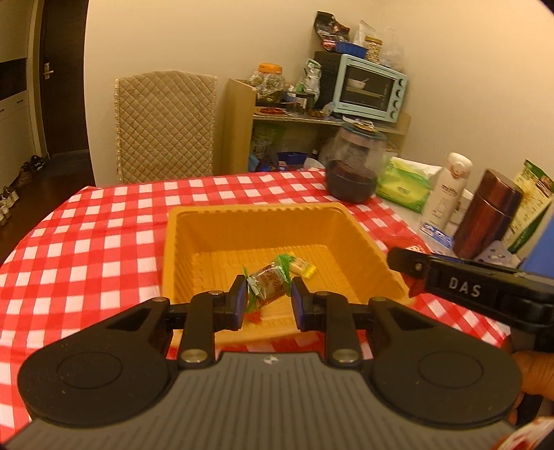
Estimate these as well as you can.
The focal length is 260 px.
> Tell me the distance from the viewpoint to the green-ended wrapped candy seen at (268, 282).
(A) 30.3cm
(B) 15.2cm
(B) 15.2cm
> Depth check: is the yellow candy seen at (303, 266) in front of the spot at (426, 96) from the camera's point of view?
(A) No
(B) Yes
(B) Yes
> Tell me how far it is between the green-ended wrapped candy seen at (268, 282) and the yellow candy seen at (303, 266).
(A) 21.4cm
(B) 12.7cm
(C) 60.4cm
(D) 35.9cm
(A) 21.4cm
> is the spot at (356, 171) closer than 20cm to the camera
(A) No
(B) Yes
(A) No
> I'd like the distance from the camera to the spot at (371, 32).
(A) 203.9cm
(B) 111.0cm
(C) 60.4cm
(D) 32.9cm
(B) 111.0cm
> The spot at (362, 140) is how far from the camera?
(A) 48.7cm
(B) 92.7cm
(A) 48.7cm
